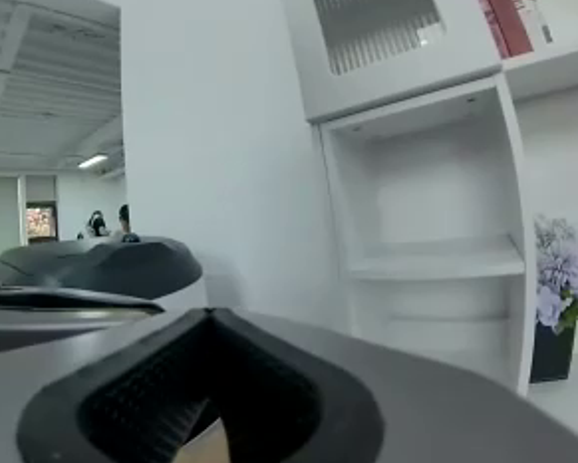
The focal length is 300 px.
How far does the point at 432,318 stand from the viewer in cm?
64.9

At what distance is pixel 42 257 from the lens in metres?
0.520

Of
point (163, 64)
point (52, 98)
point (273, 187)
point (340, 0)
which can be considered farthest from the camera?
point (52, 98)

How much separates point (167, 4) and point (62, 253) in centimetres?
109.2

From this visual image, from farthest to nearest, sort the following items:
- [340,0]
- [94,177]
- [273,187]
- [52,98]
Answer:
[94,177] → [52,98] → [273,187] → [340,0]

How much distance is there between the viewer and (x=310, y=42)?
432mm

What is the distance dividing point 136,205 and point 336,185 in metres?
1.068

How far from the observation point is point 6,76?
4.733ft

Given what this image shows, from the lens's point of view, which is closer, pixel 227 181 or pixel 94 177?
pixel 227 181

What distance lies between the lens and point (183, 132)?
0.992m

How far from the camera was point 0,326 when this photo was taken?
75mm

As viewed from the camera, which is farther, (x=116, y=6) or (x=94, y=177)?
(x=94, y=177)

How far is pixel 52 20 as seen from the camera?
1.124m

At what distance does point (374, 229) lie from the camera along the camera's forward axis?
2.037 feet

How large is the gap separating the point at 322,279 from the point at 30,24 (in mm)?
2136

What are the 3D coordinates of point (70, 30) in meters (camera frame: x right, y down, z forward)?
(-1.375, -1.242, 1.288)

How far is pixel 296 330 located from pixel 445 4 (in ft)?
1.464

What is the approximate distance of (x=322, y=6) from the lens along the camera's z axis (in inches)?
16.05

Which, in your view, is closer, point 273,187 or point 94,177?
point 273,187

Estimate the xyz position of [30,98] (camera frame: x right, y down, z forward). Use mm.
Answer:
(-2435, -1160, 1972)

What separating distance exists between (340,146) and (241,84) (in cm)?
49.5

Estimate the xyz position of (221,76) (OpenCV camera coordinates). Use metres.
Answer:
(-0.206, -0.497, 0.861)

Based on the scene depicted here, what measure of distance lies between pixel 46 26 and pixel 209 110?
4.902ft
